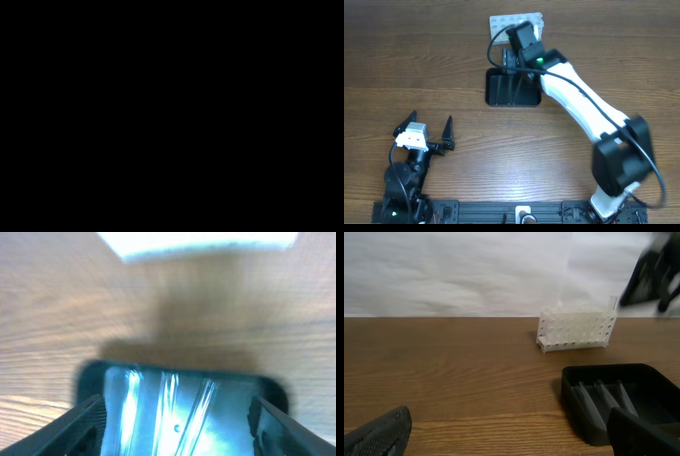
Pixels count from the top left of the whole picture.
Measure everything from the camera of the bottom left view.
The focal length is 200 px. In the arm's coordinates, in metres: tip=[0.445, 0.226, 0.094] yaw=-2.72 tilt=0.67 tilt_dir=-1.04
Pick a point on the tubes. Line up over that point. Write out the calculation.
Tubes: pixel (164, 403)
Where the gripper would land: (195, 382)
Offset right in the image ~ -0.031 m
Offset up in the image ~ -0.021 m
Image right, in the arm's axes = (cos(yaw), sin(yaw)) = (cos(-2.72), sin(-2.72)) = (-0.912, -0.409)
Image up, in the arm's axes = (-sin(yaw), cos(yaw)) = (0.409, -0.912)
Move = offset right * image right + offset up * image up = -0.031 * (-0.912, -0.409) + (-0.021) * (0.409, -0.912) = (0.020, 0.032) m
Goal = tip + move = (0.445, 0.226) + (0.020, 0.032) = (0.465, 0.258) m
Distance to move = sqrt(0.020**2 + 0.032**2) = 0.038 m
Lined up already (within 0.02 m)? 0.038 >= 0.02, so no
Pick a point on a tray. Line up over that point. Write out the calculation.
Tray: pixel (90, 378)
Where the gripper would land: (195, 382)
Offset right in the image ~ -0.105 m
Offset up in the image ~ 0.003 m
Image right, in the arm's axes = (cos(yaw), sin(yaw)) = (cos(-2.72), sin(-2.72)) = (-0.912, -0.409)
Image up, in the arm's axes = (-sin(yaw), cos(yaw)) = (0.409, -0.912)
Move = offset right * image right + offset up * image up = -0.105 * (-0.912, -0.409) + 0.003 * (0.409, -0.912) = (0.097, 0.040) m
Goal = tip + move = (0.445, 0.226) + (0.097, 0.040) = (0.542, 0.266) m
Distance to move = sqrt(0.097**2 + 0.040**2) = 0.105 m
Lined up already (within 0.02 m)? 0.105 >= 0.02, so no
